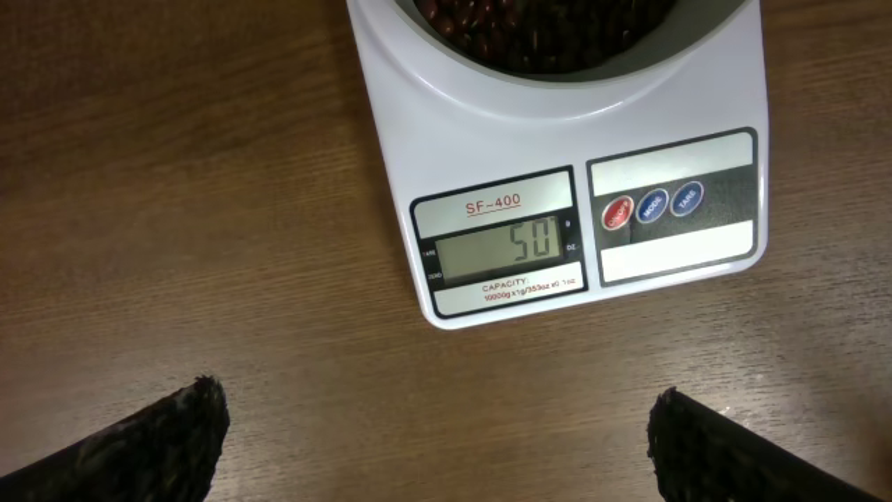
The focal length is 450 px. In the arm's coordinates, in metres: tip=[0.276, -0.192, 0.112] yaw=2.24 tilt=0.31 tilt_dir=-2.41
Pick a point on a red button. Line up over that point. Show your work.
Red button: at (620, 208)
Going straight down, the gripper lands at: (449, 293)
Gap right in the image: about 0.072 m
Gap up in the image: about 0.038 m
Image right, in the arm's axes = (cos(yaw), sin(yaw)) = (cos(2.24), sin(2.24)) = (-0.620, 0.784)
Image up, in the arm's axes = (-sin(yaw), cos(yaw)) = (-0.784, -0.620)
Move = gap right * image right + gap up * image up = 0.072 * (-0.620, 0.784) + 0.038 * (-0.784, -0.620) = (-0.074, 0.033) m
Target = tip + move = (0.276, -0.192) + (-0.074, 0.033) = (0.202, -0.159) m
Length of the move = sqrt((-0.074)^2 + 0.033^2) = 0.081 m
Lined up already (within 0.02 m)? 0.081 >= 0.02, so no
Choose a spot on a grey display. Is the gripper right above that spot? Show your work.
Grey display: at (506, 246)
Going straight down, the gripper lands at: (449, 293)
Gap right in the image: about 0.025 m
Gap up in the image: about 0.021 m
Image right, in the arm's axes = (cos(yaw), sin(yaw)) = (cos(2.24), sin(2.24)) = (-0.620, 0.784)
Image up, in the arm's axes = (-sin(yaw), cos(yaw)) = (-0.784, -0.620)
Move = gap right * image right + gap up * image up = 0.025 * (-0.620, 0.784) + 0.021 * (-0.784, -0.620) = (-0.032, 0.007) m
Target = tip + move = (0.276, -0.192) + (-0.032, 0.007) = (0.244, -0.185) m
Length of the move = sqrt((-0.032)^2 + 0.007^2) = 0.033 m
Lined up (within 0.02 m)? 0.033 >= 0.02, so no
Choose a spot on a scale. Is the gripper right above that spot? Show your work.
Scale: at (580, 179)
Going straight down, the gripper lands at: (449, 293)
Gap right in the image: about 0.053 m
Gap up in the image: about 0.050 m
Image right, in the arm's axes = (cos(yaw), sin(yaw)) = (cos(2.24), sin(2.24)) = (-0.620, 0.784)
Image up, in the arm's axes = (-sin(yaw), cos(yaw)) = (-0.784, -0.620)
Move = gap right * image right + gap up * image up = 0.053 * (-0.620, 0.784) + 0.050 * (-0.784, -0.620) = (-0.072, 0.011) m
Target = tip + move = (0.276, -0.192) + (-0.072, 0.011) = (0.204, -0.181) m
Length of the move = sqrt((-0.072)^2 + 0.011^2) = 0.073 m
Lined up (within 0.02 m)? 0.073 >= 0.02, so no
